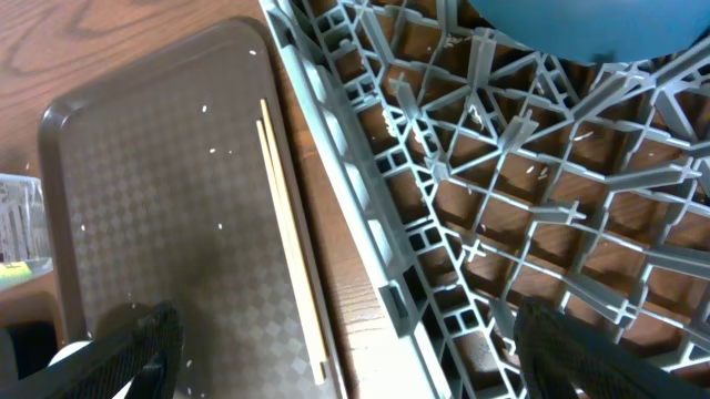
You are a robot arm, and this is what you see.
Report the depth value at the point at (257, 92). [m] approx. 0.339 m
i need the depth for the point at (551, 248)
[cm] approx. 26.5 cm
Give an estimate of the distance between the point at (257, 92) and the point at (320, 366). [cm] approx. 25.4 cm
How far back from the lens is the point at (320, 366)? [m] approx. 0.309 m
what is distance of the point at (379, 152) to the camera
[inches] approx. 12.0 in
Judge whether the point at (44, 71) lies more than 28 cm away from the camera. yes
